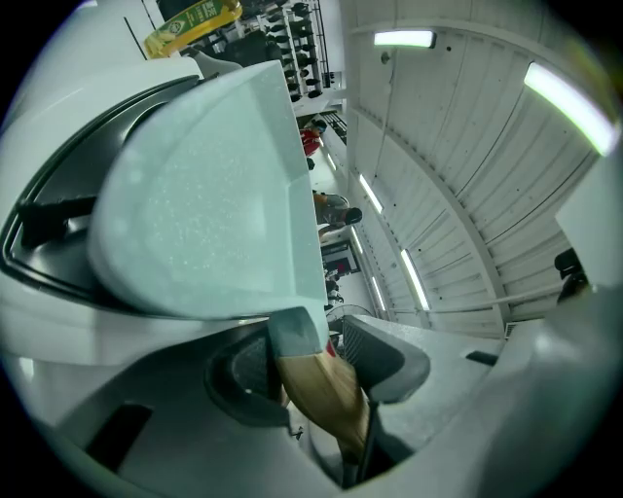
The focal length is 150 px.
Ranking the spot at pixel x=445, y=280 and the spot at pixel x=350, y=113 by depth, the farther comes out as the spot at pixel x=350, y=113.
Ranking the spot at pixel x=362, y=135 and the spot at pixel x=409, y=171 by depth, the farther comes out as the spot at pixel x=362, y=135.
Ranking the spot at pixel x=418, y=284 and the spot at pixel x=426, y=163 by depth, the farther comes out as the spot at pixel x=418, y=284.
